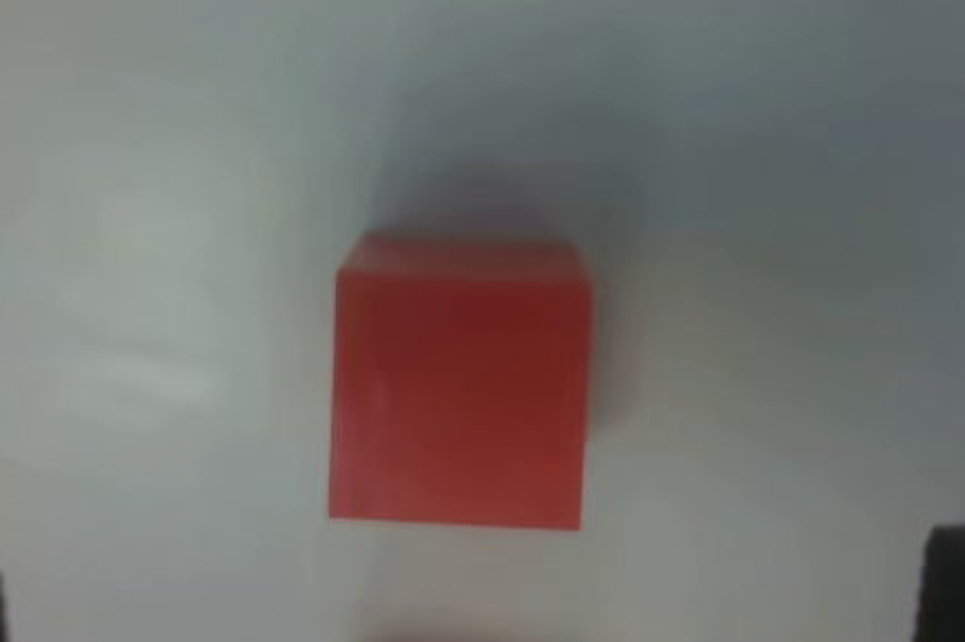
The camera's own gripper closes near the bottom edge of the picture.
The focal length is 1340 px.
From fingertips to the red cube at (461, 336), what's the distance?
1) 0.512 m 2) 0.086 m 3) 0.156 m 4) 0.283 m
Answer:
2
